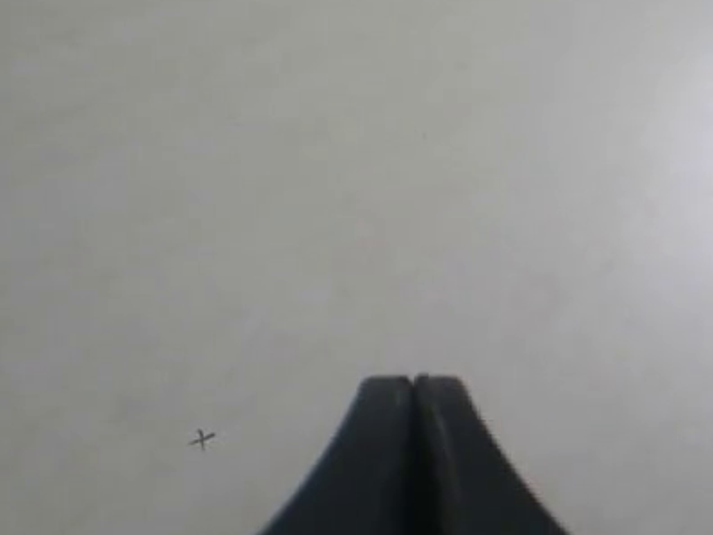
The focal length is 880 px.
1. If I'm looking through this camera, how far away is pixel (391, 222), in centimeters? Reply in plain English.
From the viewpoint of this photo, pixel (391, 222) is 42.1 centimeters away.
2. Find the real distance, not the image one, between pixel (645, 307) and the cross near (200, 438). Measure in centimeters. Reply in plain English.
Between pixel (645, 307) and the cross near (200, 438), the distance is 20.9 centimeters.
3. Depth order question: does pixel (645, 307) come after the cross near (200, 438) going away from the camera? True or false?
True.
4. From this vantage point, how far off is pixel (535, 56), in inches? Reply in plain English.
In this image, the depth of pixel (535, 56) is roughly 19.9 inches.
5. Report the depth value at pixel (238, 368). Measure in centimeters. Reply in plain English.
Seen from the camera, pixel (238, 368) lies at a depth of 36.8 centimeters.
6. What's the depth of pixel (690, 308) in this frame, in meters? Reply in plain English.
Pixel (690, 308) sits 0.413 meters from the camera.
